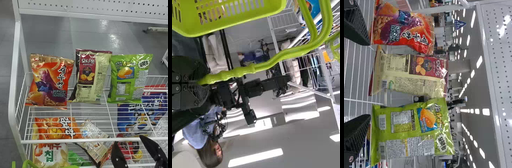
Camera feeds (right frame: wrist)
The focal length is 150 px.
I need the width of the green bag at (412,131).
The green bag at (412,131): about 13.9 centimeters.
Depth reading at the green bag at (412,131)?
I'd say 39.1 centimeters.
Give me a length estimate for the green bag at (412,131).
close to 22.4 centimeters
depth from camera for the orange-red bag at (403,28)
I'd say 45.1 centimeters.
